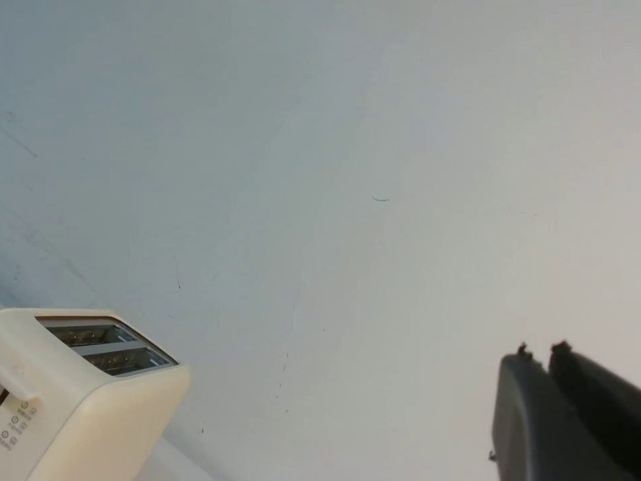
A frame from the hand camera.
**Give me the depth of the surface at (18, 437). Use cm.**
Depth: 43.7 centimeters.

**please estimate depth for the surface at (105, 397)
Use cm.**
I'd estimate 45.7 centimeters.

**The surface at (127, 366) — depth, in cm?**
That's 53.8 centimeters.

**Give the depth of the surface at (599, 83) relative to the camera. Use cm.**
I'd say 80.0 centimeters.

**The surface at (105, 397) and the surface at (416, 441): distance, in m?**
Just about 0.481 meters.

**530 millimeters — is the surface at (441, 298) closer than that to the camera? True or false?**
False

